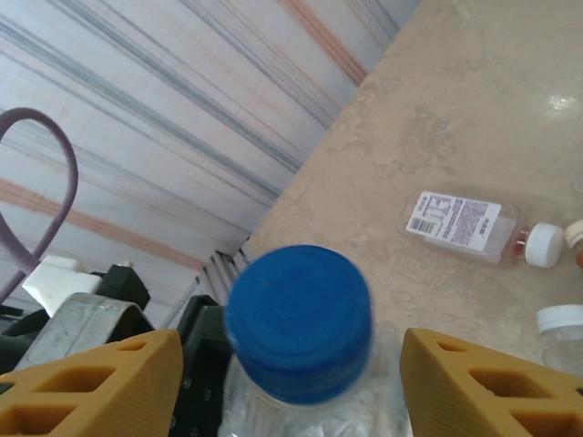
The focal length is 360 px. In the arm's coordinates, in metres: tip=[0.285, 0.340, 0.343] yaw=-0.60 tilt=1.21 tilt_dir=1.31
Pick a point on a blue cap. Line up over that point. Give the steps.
Blue cap: pixel (298, 323)
Where the gripper would land: (560, 429)
Error right in the picture ≈ 0.002 m
Error up in the picture ≈ 0.006 m
Picture right, in the arm's axes = (cos(yaw), sin(yaw)) = (cos(-0.60), sin(-0.60)) = (0.825, -0.565)
Picture up, in the arm's axes = (-sin(yaw), cos(yaw)) = (0.565, 0.825)
Move = error right * picture right + error up * picture up = 0.002 * (0.825, -0.565) + 0.006 * (0.565, 0.825) = (0.005, 0.004) m
Target = tip + move = (0.285, 0.340) + (0.005, 0.004) = (0.290, 0.344) m
Length of the move = sqrt(0.005^2 + 0.004^2) = 0.006 m
Lined up before moving (within 0.02 m)? 0.006 < 0.02, so yes
